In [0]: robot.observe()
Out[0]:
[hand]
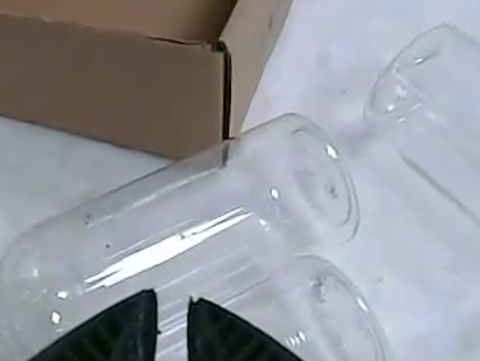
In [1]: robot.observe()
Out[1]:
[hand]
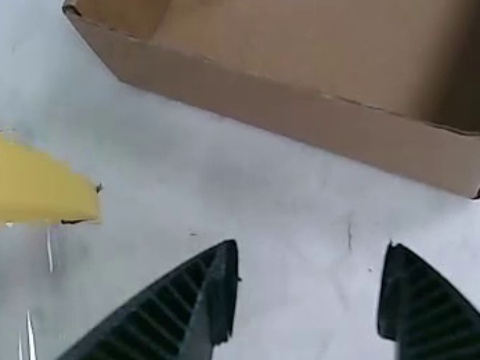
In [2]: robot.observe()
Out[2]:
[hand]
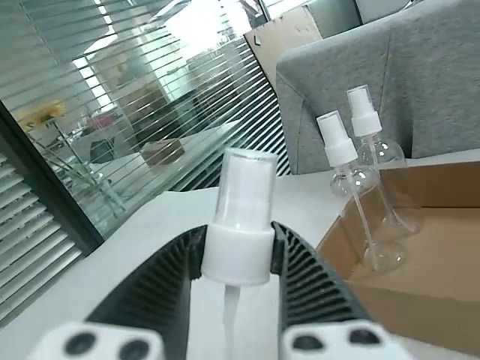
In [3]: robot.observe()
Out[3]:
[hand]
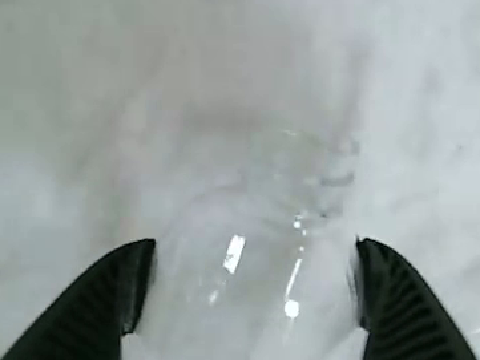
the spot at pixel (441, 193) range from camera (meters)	0.134
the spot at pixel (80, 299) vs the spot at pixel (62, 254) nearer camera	spot at pixel (80, 299)
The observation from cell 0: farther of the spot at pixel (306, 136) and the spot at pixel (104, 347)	spot at pixel (306, 136)
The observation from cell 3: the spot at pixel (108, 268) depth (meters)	0.122
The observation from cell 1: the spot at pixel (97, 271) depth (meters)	0.241
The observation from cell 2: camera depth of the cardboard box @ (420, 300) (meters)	0.213
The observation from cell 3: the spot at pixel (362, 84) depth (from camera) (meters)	0.127
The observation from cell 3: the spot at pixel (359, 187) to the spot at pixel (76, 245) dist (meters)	0.067
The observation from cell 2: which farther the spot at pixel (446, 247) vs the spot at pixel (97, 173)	spot at pixel (97, 173)
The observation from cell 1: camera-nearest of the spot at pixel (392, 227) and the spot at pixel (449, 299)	spot at pixel (449, 299)
